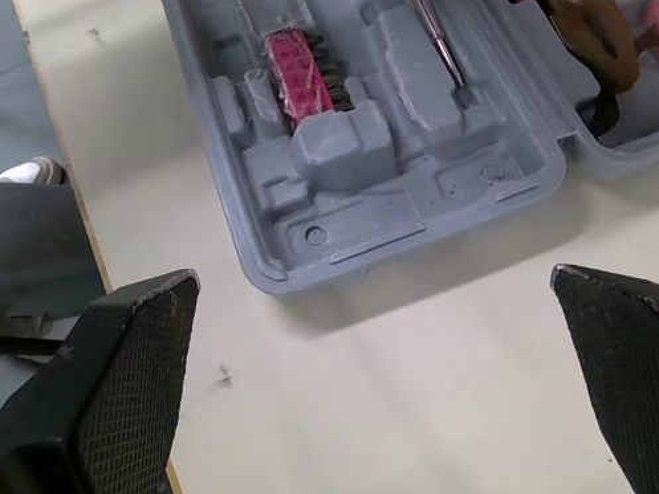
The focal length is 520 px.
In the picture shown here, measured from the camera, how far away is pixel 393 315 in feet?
0.622

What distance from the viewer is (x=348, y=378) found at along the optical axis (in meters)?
0.185

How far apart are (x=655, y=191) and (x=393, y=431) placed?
130 millimetres

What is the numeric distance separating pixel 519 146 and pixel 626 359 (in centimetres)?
12.5

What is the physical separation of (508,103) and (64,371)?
7.01 inches

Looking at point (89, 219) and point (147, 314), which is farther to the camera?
point (89, 219)

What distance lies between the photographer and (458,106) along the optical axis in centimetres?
19.9

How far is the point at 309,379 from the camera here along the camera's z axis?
0.613 ft

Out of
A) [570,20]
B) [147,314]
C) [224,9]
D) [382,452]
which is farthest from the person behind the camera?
[224,9]

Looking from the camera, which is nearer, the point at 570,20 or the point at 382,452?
the point at 382,452

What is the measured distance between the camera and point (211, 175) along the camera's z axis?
0.220 m

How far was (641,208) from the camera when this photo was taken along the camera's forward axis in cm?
18.9

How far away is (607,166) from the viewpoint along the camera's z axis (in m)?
0.180

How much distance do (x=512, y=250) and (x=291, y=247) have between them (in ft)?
0.267

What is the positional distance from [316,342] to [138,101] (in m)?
0.142

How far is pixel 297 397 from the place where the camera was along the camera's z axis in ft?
0.608

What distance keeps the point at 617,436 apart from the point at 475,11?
18.0 cm

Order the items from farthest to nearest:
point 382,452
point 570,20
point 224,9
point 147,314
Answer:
point 224,9
point 570,20
point 382,452
point 147,314

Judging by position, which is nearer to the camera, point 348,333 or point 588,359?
point 588,359

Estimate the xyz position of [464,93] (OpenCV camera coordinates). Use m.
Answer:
(0.053, -0.060, 0.202)

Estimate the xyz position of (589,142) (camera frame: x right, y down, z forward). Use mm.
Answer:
(91, -37, 181)

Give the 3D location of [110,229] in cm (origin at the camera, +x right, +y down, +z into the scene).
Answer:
(-9.2, -0.7, 21.8)

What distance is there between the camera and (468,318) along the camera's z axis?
18.6 cm
